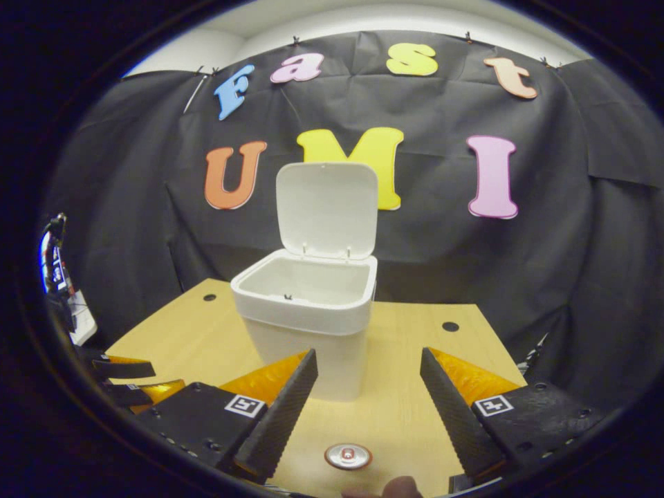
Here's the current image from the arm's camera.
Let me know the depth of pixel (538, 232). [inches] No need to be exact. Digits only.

18

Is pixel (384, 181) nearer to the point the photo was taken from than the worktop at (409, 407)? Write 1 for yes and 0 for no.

0

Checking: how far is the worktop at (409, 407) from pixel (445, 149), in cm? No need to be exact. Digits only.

76

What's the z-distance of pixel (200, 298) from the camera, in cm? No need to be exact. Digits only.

71

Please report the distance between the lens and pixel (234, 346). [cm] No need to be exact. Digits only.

48

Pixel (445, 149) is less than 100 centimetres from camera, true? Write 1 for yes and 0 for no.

1

